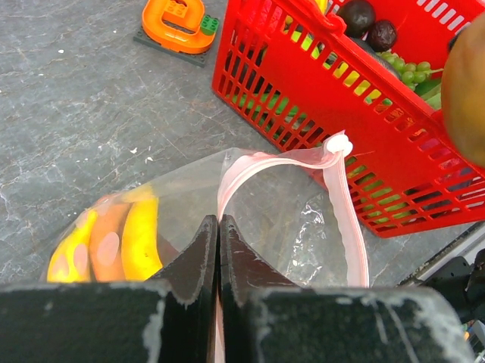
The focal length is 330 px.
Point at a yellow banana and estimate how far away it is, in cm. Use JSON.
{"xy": [139, 251], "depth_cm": 28.4}
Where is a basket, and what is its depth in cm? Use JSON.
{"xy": [420, 192], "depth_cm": 40.7}
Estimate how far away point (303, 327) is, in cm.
3.1
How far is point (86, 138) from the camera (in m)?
0.455
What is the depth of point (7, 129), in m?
0.426
